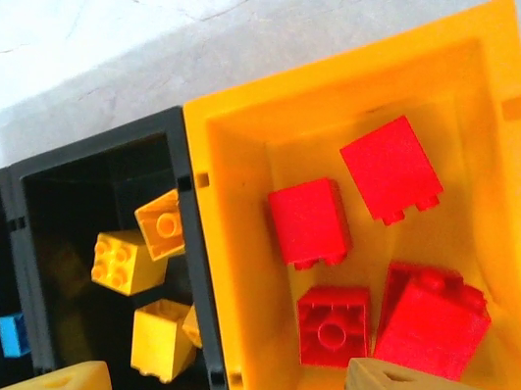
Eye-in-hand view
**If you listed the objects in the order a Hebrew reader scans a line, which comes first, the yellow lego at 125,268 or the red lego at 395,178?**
The red lego.

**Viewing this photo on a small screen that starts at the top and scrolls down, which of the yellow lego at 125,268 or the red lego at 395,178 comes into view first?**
The red lego.

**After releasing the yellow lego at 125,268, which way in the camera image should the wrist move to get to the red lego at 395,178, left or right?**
Right.

